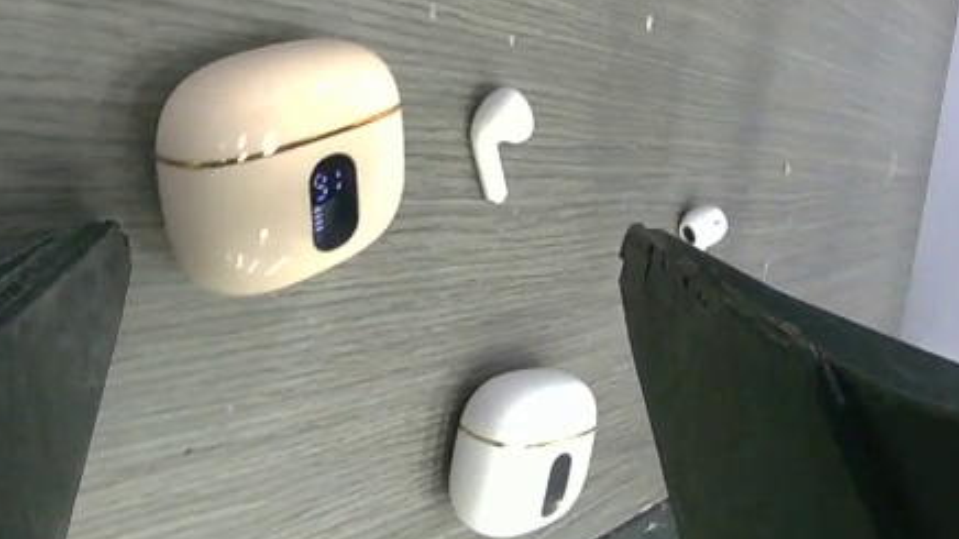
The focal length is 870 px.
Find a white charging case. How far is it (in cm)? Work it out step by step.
Pixel: (522, 454)
Edges: (506, 535), (536, 370)
Apparent size = sqrt((536 - 506)^2 + (535 - 370)^2) = 168 px
Actual size: about 4.4 cm
Depth = focal length * actual size / apparent size = 870 * 4.4 / 168 = 22.8 cm
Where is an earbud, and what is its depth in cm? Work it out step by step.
Pixel: (502, 119)
Edges: (479, 180), (516, 91)
Apparent size = sqrt((516 - 479)^2 + (180 - 91)^2) = 96 px
Actual size: about 2.6 cm
Depth = focal length * actual size / apparent size = 870 * 2.6 / 96 = 23.6 cm
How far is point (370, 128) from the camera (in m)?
0.165
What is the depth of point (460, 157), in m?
0.224
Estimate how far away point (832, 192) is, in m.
0.482
